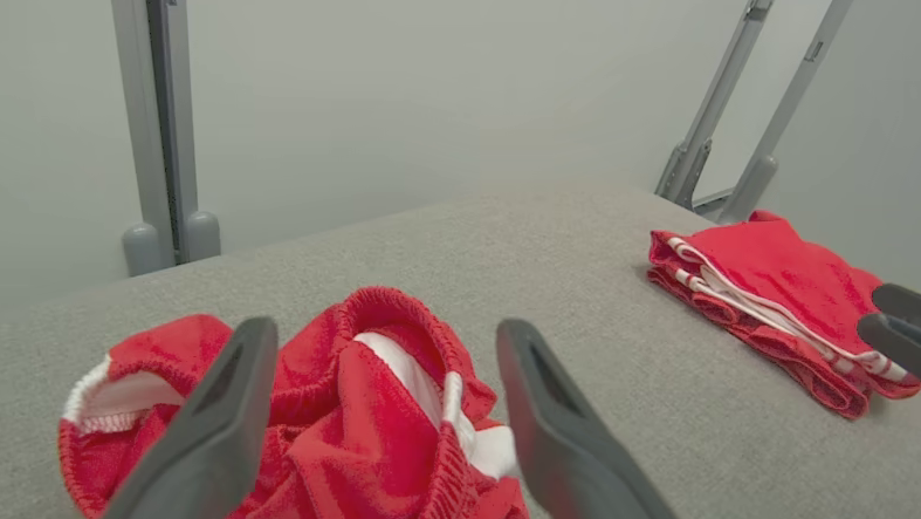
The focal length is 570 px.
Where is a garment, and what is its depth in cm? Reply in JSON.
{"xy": [771, 286], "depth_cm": 41.5}
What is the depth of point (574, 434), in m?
0.078
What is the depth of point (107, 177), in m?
0.581
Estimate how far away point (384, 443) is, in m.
0.169
